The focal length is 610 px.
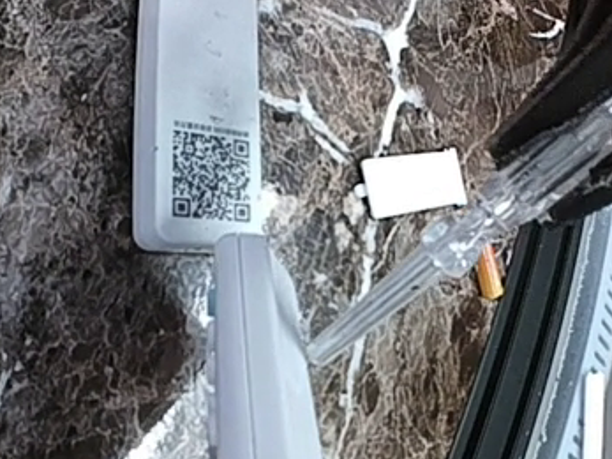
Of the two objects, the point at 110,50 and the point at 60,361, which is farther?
the point at 110,50

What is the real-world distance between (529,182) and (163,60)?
0.361ft

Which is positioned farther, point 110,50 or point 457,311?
point 457,311

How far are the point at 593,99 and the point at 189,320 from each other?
133 mm

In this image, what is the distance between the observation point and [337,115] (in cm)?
23.6

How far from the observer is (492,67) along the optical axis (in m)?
0.31

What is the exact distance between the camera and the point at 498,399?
0.896 feet

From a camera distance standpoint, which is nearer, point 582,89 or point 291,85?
point 582,89

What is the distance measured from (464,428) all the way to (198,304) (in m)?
0.14

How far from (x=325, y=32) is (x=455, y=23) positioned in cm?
9.3

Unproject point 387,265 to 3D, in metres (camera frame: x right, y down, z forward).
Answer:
(0.032, 0.014, 0.240)

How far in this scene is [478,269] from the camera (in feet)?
0.89

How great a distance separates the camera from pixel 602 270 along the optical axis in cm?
34.8

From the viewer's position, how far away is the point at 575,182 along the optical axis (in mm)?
109

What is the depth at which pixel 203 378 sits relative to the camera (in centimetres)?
18.5

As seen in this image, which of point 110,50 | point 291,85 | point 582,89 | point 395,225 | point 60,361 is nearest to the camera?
point 582,89

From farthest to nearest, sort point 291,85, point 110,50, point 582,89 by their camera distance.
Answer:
point 291,85, point 110,50, point 582,89

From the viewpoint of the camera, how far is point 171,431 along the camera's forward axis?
176 millimetres

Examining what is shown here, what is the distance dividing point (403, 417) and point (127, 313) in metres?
0.12

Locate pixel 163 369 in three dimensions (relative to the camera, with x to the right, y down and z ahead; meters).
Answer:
(-0.044, 0.042, 0.178)

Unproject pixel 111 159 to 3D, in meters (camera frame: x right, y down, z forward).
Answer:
(-0.059, -0.022, 0.178)

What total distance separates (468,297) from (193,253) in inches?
5.37

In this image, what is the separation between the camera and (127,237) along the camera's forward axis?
177mm
